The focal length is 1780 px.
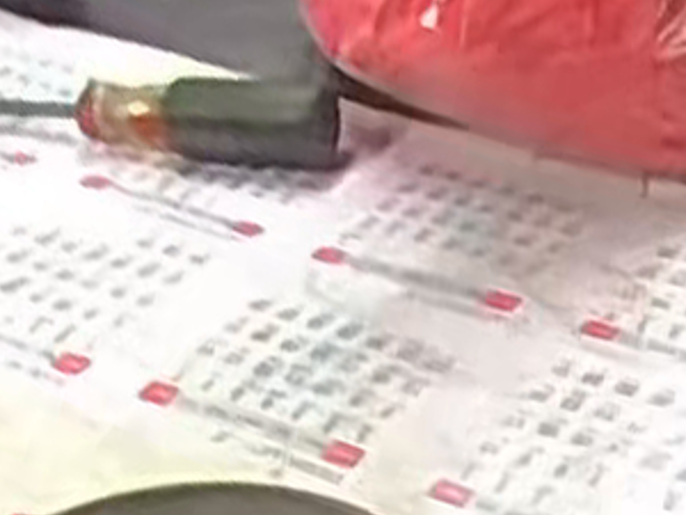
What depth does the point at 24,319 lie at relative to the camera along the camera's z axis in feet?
1.530

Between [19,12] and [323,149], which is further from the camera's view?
[19,12]

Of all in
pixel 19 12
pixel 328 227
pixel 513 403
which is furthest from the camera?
pixel 19 12

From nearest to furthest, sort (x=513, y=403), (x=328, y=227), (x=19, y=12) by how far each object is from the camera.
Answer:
(x=513, y=403) → (x=328, y=227) → (x=19, y=12)

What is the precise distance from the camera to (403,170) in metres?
0.520

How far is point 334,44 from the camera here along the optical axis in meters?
0.517

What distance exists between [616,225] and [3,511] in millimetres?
182

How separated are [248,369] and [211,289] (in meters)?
0.036

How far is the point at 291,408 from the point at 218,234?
0.085 metres

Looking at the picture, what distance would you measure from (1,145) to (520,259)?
16.8cm

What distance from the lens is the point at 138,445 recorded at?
0.421 metres

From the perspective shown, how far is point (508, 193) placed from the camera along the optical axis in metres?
0.502

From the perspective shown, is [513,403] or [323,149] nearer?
[513,403]

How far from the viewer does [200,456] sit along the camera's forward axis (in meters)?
0.415

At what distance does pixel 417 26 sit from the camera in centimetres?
48.2

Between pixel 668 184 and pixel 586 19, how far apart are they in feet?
0.190

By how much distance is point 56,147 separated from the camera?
1.779 feet

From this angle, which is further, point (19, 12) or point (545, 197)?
point (19, 12)

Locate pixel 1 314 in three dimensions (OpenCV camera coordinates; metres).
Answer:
(-0.087, 0.015, 0.470)

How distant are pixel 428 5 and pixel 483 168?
5.7 cm

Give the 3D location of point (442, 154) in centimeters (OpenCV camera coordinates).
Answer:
(2.9, -3.0, 52.1)

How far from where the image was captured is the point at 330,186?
0.514 meters

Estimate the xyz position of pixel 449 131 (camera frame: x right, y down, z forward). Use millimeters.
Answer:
(31, -37, 526)
